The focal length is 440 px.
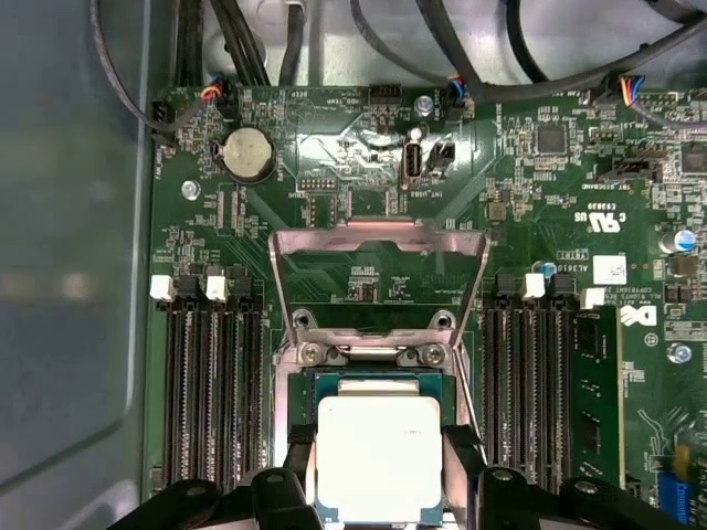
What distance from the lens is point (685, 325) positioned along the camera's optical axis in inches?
6.73

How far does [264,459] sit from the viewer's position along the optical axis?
170 mm

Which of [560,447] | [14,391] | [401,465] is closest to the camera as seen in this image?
[14,391]

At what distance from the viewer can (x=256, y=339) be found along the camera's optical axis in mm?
172

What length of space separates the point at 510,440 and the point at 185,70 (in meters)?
0.21

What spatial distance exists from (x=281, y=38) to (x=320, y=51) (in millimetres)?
21

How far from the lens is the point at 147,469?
0.559 ft

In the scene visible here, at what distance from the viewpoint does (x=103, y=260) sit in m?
0.15

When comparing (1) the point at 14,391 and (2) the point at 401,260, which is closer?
(1) the point at 14,391

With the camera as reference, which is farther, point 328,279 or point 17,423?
point 328,279

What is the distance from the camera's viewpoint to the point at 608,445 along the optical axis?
143mm

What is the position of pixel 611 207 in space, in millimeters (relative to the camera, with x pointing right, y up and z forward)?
(104, 26, 175)

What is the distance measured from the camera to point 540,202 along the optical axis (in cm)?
17.5

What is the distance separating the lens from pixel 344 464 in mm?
146

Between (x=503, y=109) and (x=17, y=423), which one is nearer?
(x=17, y=423)

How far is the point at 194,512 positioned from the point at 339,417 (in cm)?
6.4

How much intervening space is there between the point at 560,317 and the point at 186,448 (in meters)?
0.15

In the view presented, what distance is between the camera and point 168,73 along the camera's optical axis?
190 millimetres

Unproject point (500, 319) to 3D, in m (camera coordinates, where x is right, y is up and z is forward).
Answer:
(0.057, -0.019, 0.170)

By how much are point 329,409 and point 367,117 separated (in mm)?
115

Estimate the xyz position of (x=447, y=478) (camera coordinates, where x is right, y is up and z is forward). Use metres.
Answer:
(0.029, -0.063, 0.131)

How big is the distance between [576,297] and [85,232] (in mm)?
173

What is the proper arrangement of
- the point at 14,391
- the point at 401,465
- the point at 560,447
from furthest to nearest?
the point at 560,447, the point at 401,465, the point at 14,391
